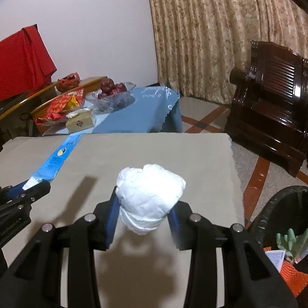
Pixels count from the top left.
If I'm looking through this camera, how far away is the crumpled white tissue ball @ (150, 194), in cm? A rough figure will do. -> 9 cm from the camera.
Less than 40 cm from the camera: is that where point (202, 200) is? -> Yes.
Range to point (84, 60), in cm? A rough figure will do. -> The depth is 132 cm.
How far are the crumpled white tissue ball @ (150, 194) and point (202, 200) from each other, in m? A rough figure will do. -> My estimate is 0.21 m.
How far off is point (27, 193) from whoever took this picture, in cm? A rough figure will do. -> Close to 11 cm.
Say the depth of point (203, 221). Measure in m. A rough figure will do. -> The depth is 0.07 m.
